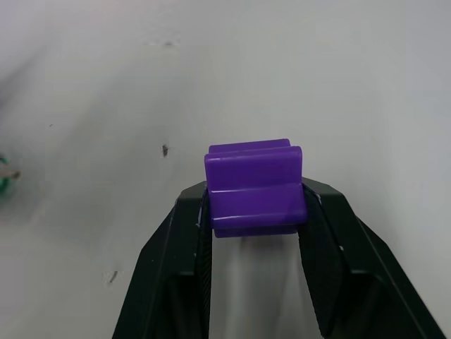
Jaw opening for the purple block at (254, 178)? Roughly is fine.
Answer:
28 mm
